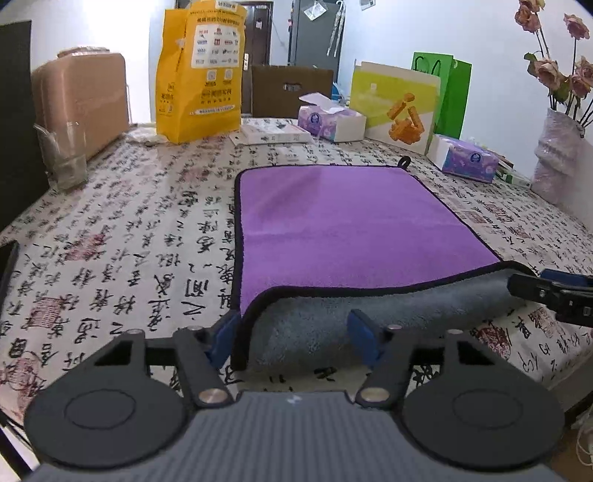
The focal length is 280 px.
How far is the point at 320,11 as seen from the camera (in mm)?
2255

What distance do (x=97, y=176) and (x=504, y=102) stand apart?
1.230 m

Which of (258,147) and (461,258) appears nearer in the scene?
(461,258)

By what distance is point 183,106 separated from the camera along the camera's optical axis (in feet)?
1.551

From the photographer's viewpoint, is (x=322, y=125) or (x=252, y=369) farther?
(x=322, y=125)

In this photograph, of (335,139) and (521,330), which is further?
(335,139)

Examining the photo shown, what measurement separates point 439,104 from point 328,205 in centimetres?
50.5

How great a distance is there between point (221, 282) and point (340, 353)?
0.111 meters

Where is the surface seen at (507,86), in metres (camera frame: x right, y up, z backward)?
(0.776, 0.585, -0.653)

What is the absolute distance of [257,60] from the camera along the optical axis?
398.8 cm

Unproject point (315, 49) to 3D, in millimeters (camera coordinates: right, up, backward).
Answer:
(236, 2248, -2565)

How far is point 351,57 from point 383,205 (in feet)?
8.987

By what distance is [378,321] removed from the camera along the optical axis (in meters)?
0.171

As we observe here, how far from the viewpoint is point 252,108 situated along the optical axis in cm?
121.3

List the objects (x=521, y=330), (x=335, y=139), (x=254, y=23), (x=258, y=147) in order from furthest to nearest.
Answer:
1. (x=254, y=23)
2. (x=335, y=139)
3. (x=258, y=147)
4. (x=521, y=330)

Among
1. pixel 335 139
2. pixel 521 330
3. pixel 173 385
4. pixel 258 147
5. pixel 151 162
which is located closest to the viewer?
pixel 173 385

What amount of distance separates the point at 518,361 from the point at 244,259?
0.837 ft

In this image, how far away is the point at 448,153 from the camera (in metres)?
0.467

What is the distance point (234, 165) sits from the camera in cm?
42.2

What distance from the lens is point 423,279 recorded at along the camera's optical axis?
9.05 inches

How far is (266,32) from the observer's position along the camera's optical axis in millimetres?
3669

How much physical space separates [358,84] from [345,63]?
251.2 centimetres

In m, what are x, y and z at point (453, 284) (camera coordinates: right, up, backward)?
(0.140, -0.033, -0.215)
